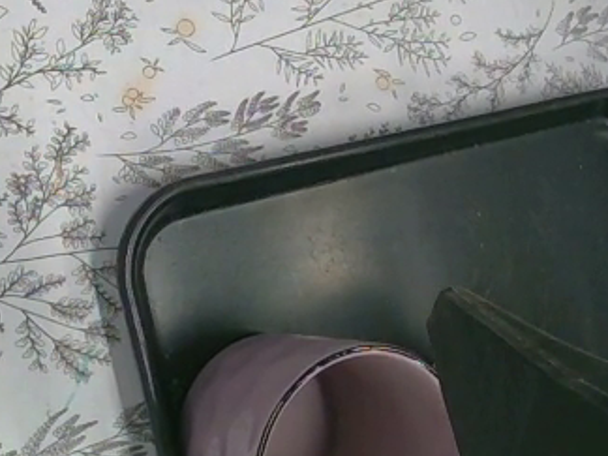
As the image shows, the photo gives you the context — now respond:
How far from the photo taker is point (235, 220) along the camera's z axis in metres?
0.330

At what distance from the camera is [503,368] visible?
116 millimetres

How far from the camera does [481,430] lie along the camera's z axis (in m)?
0.126

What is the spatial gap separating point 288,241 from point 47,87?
0.128 meters

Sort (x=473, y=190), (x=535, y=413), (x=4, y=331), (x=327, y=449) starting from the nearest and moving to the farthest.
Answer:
1. (x=535, y=413)
2. (x=4, y=331)
3. (x=327, y=449)
4. (x=473, y=190)

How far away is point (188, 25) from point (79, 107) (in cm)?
6.4

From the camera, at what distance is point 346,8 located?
367mm

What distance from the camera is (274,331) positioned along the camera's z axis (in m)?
0.338

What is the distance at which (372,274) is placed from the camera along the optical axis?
0.366m

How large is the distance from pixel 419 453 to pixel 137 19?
21.5cm

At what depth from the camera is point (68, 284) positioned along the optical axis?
0.294 m

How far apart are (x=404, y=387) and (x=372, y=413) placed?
0.032 m

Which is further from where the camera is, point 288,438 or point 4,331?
point 288,438

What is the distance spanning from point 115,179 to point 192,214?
0.122 ft

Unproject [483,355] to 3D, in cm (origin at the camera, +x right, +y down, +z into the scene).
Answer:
(2.9, 2.1, 12.5)

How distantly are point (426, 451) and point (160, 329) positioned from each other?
0.388 ft

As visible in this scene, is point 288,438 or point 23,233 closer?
point 23,233

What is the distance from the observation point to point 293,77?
350 millimetres

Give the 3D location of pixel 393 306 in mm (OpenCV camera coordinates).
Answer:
(43, 39, 371)

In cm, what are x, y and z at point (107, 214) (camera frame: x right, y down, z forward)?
(-8.3, -0.6, 30.3)

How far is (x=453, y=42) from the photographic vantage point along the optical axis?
0.399m

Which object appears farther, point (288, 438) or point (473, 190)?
point (473, 190)

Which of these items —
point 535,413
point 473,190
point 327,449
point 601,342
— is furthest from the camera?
point 601,342
